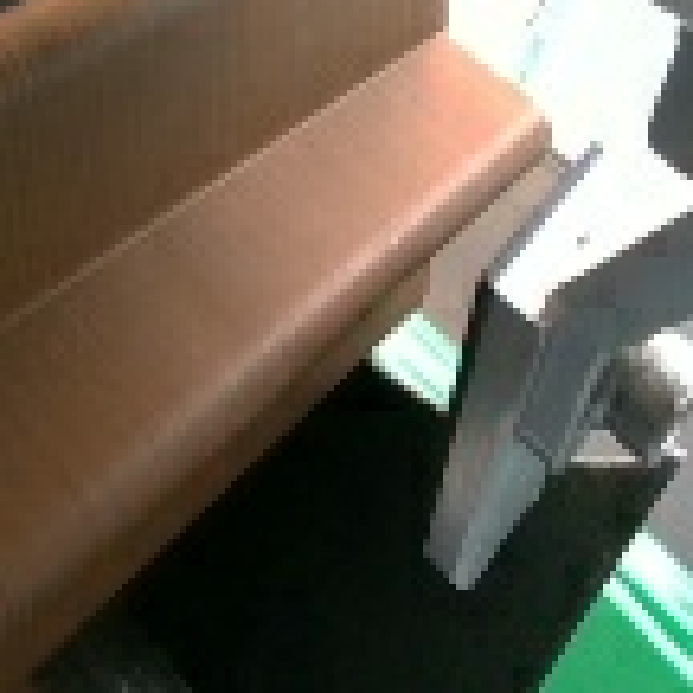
**What's the camera depth reading for the spot at x=67, y=548 in millimeters?**
91 mm

**i need the depth for the spot at x=555, y=516
Answer in millimeters.**
147 mm

**Tell me: the spot at x=266, y=356 or the spot at x=484, y=555, which is nearer the camera?**
the spot at x=266, y=356

